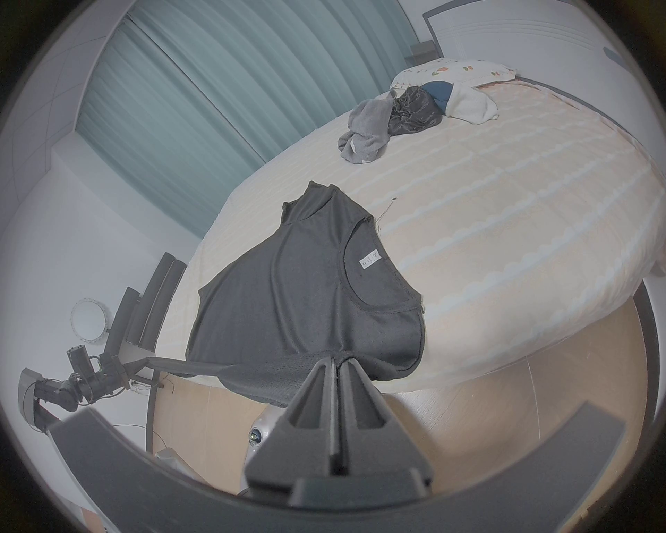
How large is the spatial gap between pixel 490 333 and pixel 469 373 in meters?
0.057

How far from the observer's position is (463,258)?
195mm

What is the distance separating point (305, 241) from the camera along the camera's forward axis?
0.379 metres

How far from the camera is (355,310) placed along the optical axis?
0.782 feet

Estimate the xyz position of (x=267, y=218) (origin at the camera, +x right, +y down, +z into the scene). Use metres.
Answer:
(-0.214, -0.162, 0.566)

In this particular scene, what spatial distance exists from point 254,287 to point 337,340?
0.838 feet

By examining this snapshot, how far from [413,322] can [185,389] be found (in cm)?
183.3

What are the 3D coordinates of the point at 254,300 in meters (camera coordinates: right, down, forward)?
(-0.167, 0.071, 0.366)

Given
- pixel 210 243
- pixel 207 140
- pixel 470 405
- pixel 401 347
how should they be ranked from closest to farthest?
pixel 401 347 < pixel 470 405 < pixel 210 243 < pixel 207 140

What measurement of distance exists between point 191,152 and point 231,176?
1.669 ft

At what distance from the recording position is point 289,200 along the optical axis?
554mm

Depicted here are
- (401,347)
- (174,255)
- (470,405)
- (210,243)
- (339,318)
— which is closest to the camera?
(401,347)

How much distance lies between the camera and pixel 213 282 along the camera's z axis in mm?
526

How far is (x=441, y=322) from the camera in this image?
177 millimetres

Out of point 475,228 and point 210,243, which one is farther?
point 210,243

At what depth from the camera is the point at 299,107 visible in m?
1.146

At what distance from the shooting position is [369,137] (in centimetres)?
39.7

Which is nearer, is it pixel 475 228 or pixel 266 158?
pixel 475 228

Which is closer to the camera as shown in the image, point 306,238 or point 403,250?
point 403,250

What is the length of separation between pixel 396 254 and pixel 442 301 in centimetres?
9.5

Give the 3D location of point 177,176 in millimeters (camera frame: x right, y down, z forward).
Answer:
(-1746, -1031, 1491)

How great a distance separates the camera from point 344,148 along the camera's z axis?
1.545 ft

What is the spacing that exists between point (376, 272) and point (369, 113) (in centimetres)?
45.9
